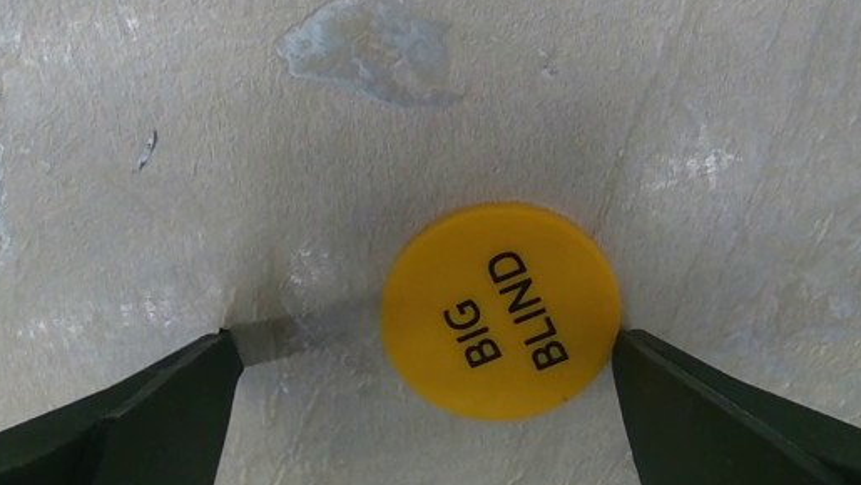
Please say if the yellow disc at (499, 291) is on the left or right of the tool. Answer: Right
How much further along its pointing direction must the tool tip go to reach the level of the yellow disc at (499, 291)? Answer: 0.7 cm
